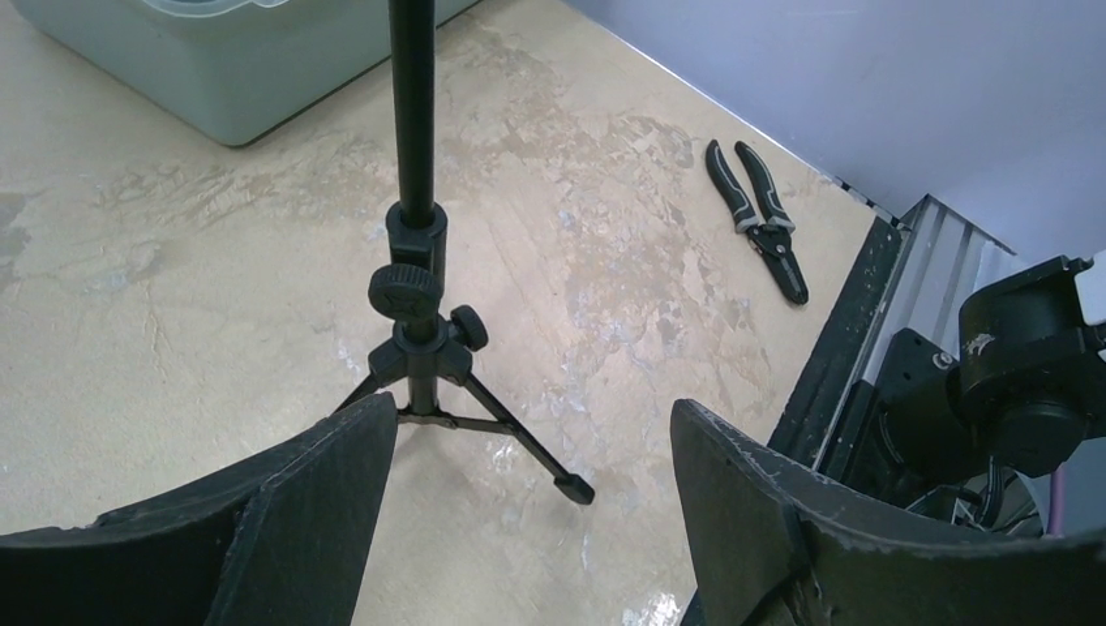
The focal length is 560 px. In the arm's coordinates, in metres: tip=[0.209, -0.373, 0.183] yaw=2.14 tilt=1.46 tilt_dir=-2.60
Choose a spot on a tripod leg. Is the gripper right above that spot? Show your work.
Tripod leg: pixel (570, 483)
Spot straight below the gripper: (463, 554)
Gap right in the picture ≈ 0.049 m
Gap up in the picture ≈ 0.033 m
Picture right, in the arm's axes = (cos(yaw), sin(yaw)) = (cos(2.14), sin(2.14)) = (-0.539, 0.842)
Picture up, in the arm's axes = (-sin(yaw), cos(yaw)) = (-0.842, -0.539)
Move = gap right * picture right + gap up * picture up = 0.049 * (-0.539, 0.842) + 0.033 * (-0.842, -0.539) = (-0.054, 0.023) m
Goal = tip + move = (0.209, -0.373) + (-0.054, 0.023) = (0.155, -0.350) m
Distance to move = sqrt((-0.054)^2 + 0.023^2) = 0.059 m
Lined up (within 0.02 m)? 0.059 >= 0.02, so no
